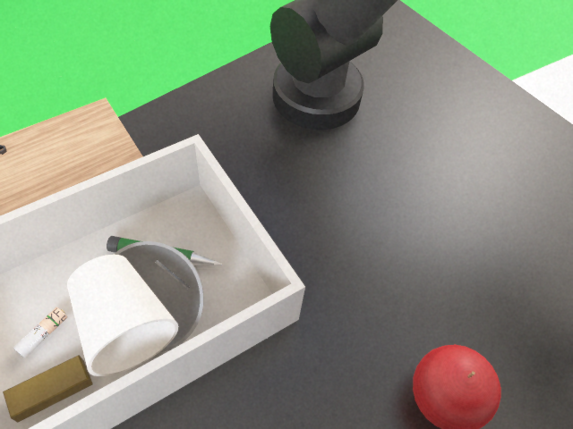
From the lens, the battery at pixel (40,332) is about 49.2 cm away.
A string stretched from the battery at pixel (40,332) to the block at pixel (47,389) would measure 5.6 cm.
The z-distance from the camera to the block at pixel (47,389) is 46.0 cm.
